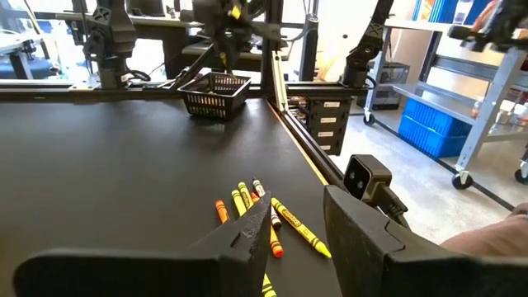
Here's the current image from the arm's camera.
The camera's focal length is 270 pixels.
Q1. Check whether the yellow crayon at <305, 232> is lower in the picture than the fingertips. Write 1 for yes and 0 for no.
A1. 1

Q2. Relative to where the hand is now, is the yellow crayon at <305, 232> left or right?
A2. right

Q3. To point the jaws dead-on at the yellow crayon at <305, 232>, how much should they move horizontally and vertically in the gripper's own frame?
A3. right by 2.8 centimeters / down by 10.8 centimeters

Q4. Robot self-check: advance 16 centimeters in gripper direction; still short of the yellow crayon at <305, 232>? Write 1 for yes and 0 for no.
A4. 0

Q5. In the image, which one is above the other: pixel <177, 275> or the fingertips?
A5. the fingertips

